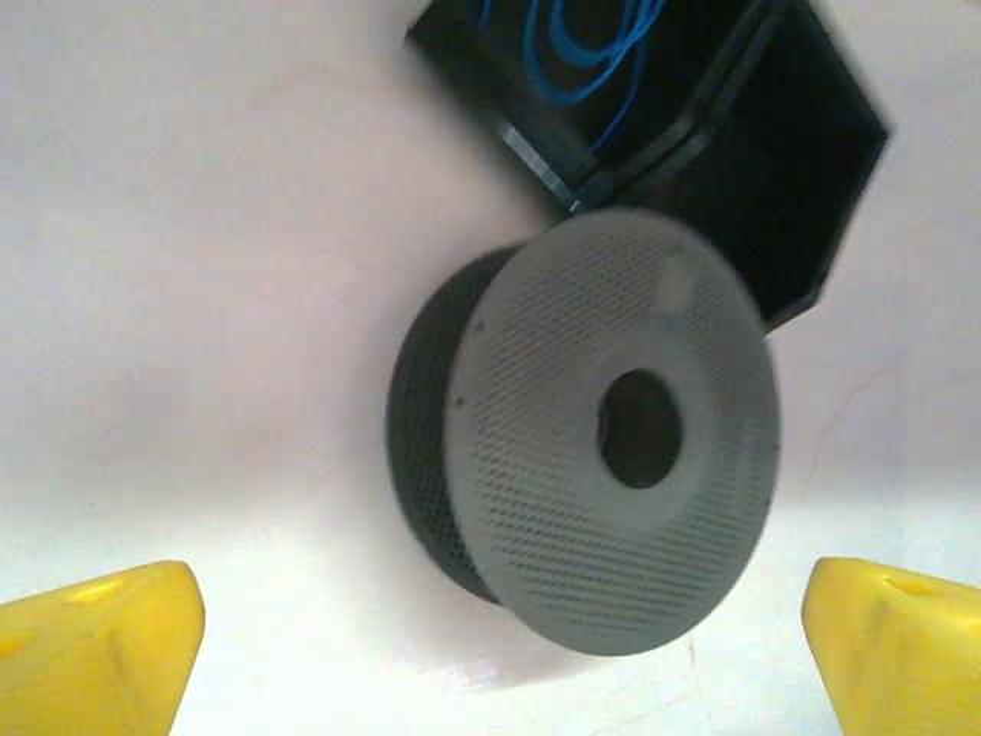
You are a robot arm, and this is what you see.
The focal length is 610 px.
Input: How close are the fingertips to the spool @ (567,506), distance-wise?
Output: approx. 16.5 cm
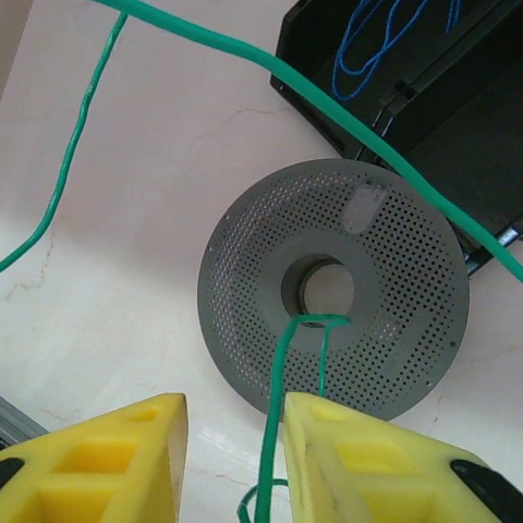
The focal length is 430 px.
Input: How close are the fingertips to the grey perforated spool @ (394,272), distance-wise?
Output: approx. 23.3 cm
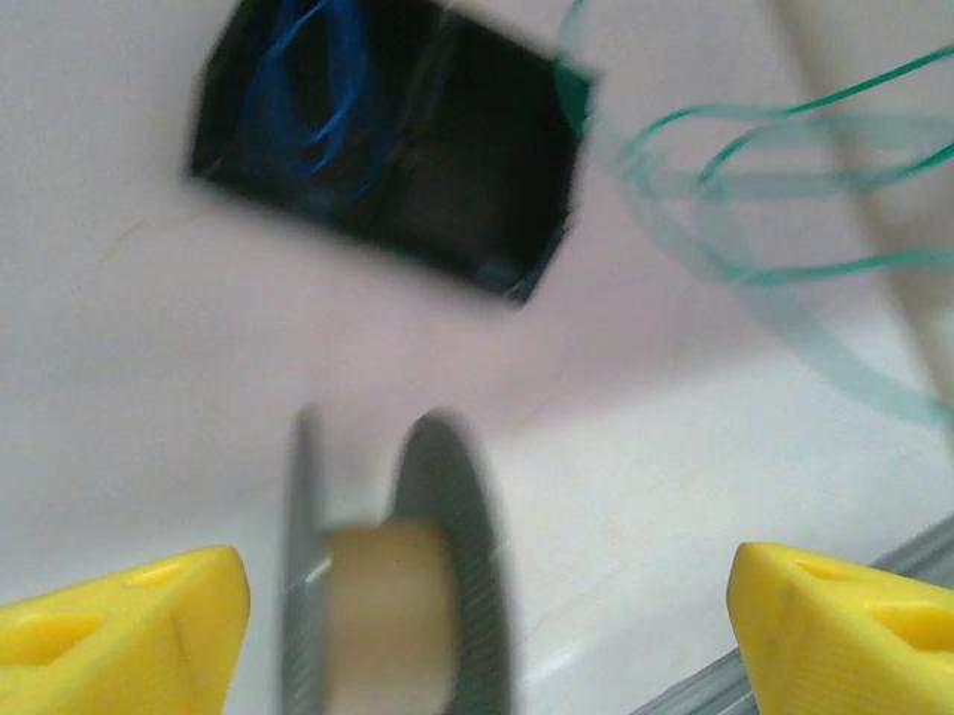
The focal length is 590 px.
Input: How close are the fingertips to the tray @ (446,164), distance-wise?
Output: approx. 41.5 cm
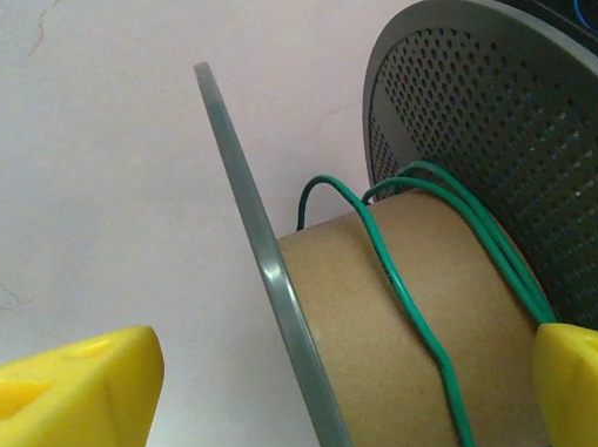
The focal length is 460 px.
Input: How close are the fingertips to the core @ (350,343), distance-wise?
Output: approx. 1.5 cm
